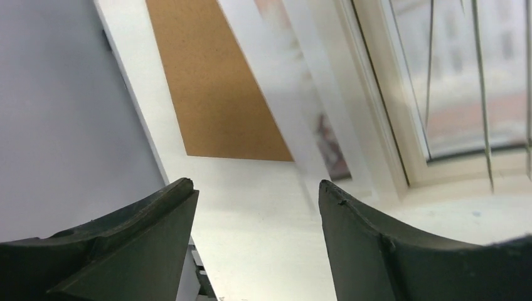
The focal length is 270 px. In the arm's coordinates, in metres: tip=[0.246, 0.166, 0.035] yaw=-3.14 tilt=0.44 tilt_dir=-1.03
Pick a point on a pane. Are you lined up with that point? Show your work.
Pane: pixel (453, 128)
Where the gripper would land: (266, 160)
Error right in the image ≈ 0.097 m
Error up in the image ≈ 0.033 m
Image right, in the arm's axes = (cos(yaw), sin(yaw)) = (cos(-3.14), sin(-3.14)) = (-1.000, -0.002)
Image up, in the arm's axes = (-sin(yaw), cos(yaw)) = (0.002, -1.000)
Move = error right × image right + error up × image up = 0.097 × (-1.000, -0.002) + 0.033 × (0.002, -1.000) = (-0.097, -0.033) m
Target = tip + move = (0.246, 0.166) + (-0.097, -0.033) = (0.149, 0.133) m
Distance to move = √((-0.097)² + (-0.033)²) = 0.102 m
Lined up (within 0.02 m)? 0.102 ≥ 0.02, so no
